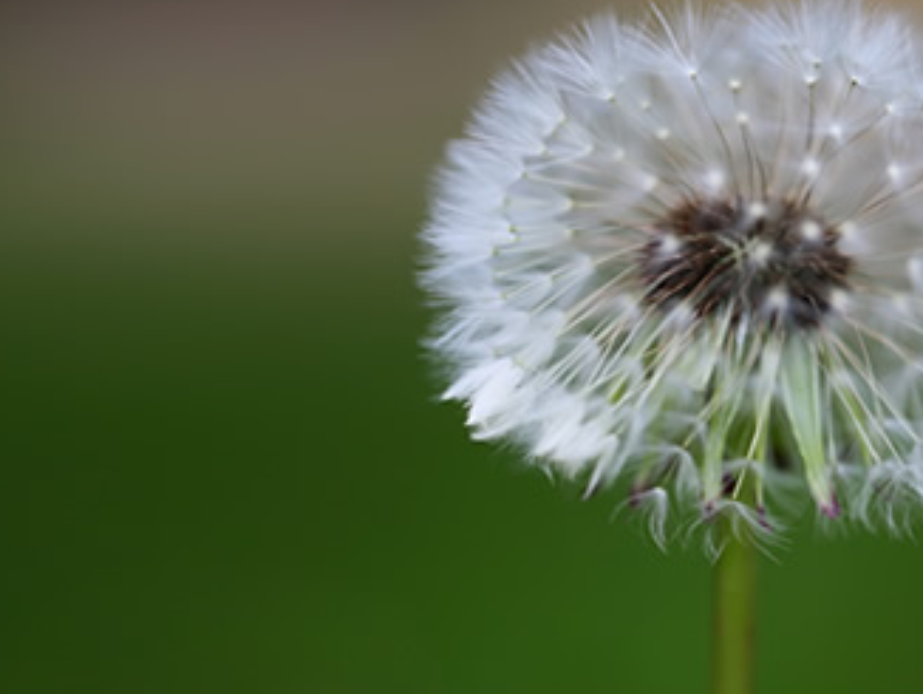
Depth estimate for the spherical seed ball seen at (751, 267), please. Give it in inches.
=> That's 6.8 inches.
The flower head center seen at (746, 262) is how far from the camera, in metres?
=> Estimated at 0.172 metres.
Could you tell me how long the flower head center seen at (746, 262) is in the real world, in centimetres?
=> I make the flower head center seen at (746, 262) about 1.4 centimetres.
